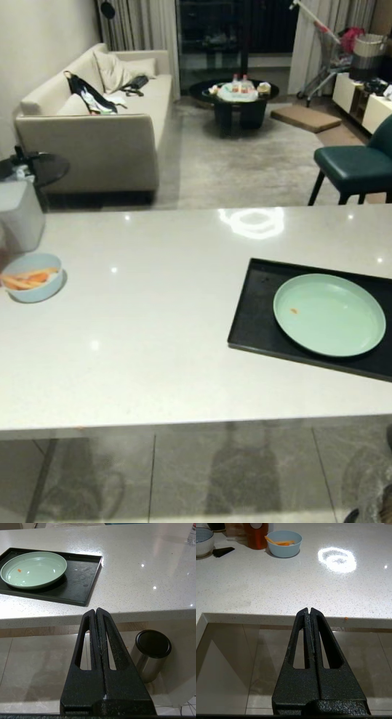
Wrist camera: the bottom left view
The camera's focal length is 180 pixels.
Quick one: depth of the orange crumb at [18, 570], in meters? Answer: It's 0.548 meters away.
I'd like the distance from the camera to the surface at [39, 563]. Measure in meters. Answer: About 0.584 meters from the camera.
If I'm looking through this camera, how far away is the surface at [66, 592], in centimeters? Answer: Somewhere near 49.3 centimeters.
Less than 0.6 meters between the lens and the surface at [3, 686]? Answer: No.
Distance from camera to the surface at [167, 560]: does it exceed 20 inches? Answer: Yes.
